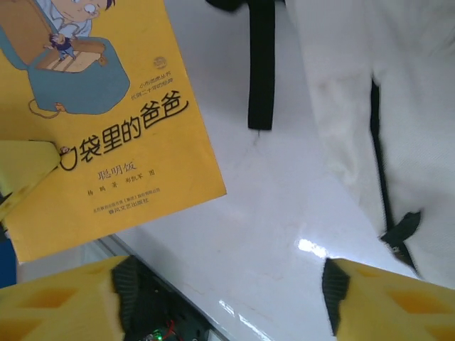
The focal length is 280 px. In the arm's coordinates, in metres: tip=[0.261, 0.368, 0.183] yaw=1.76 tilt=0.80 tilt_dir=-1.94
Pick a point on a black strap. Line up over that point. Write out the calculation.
Black strap: at (266, 109)
Where the gripper would land: (365, 203)
Gap right in the image ≈ -0.100 m
Gap up in the image ≈ 0.080 m
Image right, in the arm's axes = (cos(yaw), sin(yaw)) = (cos(1.76), sin(1.76)) = (-0.188, 0.982)
Image up, in the arm's axes = (-sin(yaw), cos(yaw)) = (-0.982, -0.188)
Move = gap right * image right + gap up * image up = -0.100 * (-0.188, 0.982) + 0.080 * (-0.982, -0.188) = (-0.060, -0.113) m
Target = tip + move = (0.261, 0.368) + (-0.060, -0.113) = (0.201, 0.255) m
Length of the move = sqrt((-0.060)^2 + (-0.113)^2) = 0.128 m
Lined up to begin with (within 0.02 m)? 0.128 >= 0.02, so no
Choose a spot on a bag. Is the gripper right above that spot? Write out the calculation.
Bag: at (379, 60)
Where the gripper would land: (365, 203)
Gap right in the image ≈ 0.012 m
Gap up in the image ≈ 0.098 m
Image right, in the arm's axes = (cos(yaw), sin(yaw)) = (cos(1.76), sin(1.76)) = (-0.188, 0.982)
Image up, in the arm's axes = (-sin(yaw), cos(yaw)) = (-0.982, -0.188)
Move = gap right * image right + gap up * image up = 0.012 * (-0.188, 0.982) + 0.098 * (-0.982, -0.188) = (-0.098, -0.007) m
Target = tip + move = (0.261, 0.368) + (-0.098, -0.007) = (0.163, 0.361) m
Length of the move = sqrt((-0.098)^2 + (-0.007)^2) = 0.098 m
Lined up (within 0.02 m)? 0.098 >= 0.02, so no
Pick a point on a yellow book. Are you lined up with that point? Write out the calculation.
Yellow book: at (95, 85)
Where the gripper would land: (365, 203)
Gap right in the image ≈ -0.131 m
Gap up in the image ≈ 0.083 m
Image right, in the arm's axes = (cos(yaw), sin(yaw)) = (cos(1.76), sin(1.76)) = (-0.188, 0.982)
Image up, in the arm's axes = (-sin(yaw), cos(yaw)) = (-0.982, -0.188)
Move = gap right * image right + gap up * image up = -0.131 * (-0.188, 0.982) + 0.083 * (-0.982, -0.188) = (-0.057, -0.144) m
Target = tip + move = (0.261, 0.368) + (-0.057, -0.144) = (0.204, 0.224) m
Length of the move = sqrt((-0.057)^2 + (-0.144)^2) = 0.155 m
Lined up (within 0.02 m)? 0.155 >= 0.02, so no
